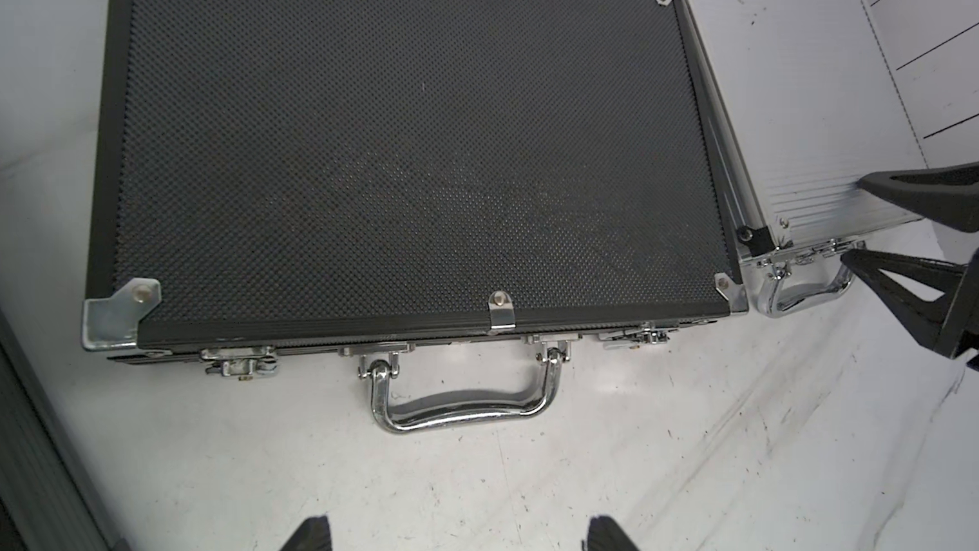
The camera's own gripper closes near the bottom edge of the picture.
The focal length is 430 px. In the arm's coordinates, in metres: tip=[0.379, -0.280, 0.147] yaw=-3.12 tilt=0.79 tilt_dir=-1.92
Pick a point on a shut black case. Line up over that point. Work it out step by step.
Shut black case: at (411, 123)
Spot straight below the gripper: (349, 468)
Error right in the picture: about 0.011 m
Error up in the picture: about 0.139 m
Picture right, in the arm's axes = (cos(yaw), sin(yaw)) = (cos(-3.12), sin(-3.12)) = (-1.000, -0.022)
Picture up, in the arm's axes = (-sin(yaw), cos(yaw)) = (0.022, -1.000)
Move = error right * picture right + error up * picture up = 0.011 * (-1.000, -0.022) + 0.139 * (0.022, -1.000) = (-0.008, -0.139) m
New position = tip + move = (0.379, -0.280) + (-0.008, -0.139) = (0.371, -0.419) m
Length of the move = sqrt((-0.008)^2 + (-0.139)^2) = 0.139 m
Already lined up (within 0.02 m)? 0.139 >= 0.02, so no
